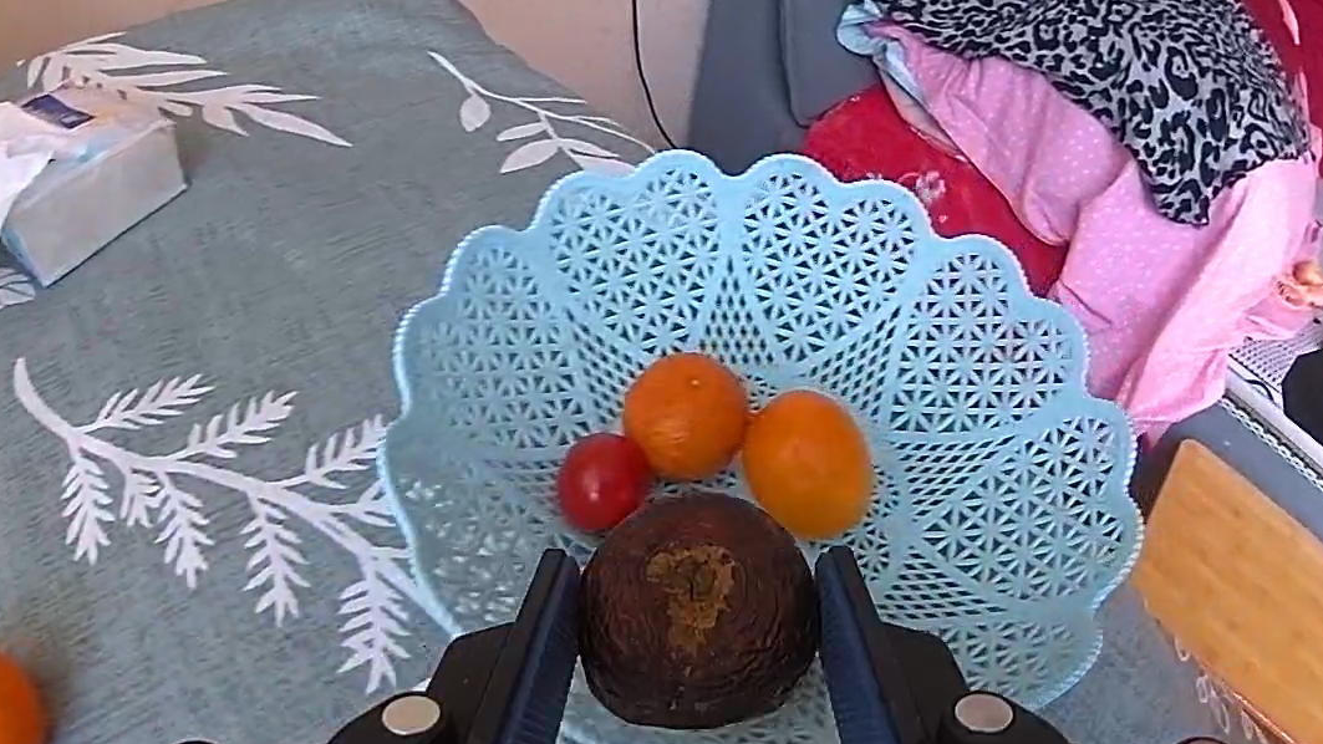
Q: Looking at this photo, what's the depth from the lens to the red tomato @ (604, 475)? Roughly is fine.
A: roughly 22 cm
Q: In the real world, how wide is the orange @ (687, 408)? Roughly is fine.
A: roughly 4 cm
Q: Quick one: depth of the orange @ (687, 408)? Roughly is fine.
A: roughly 23 cm
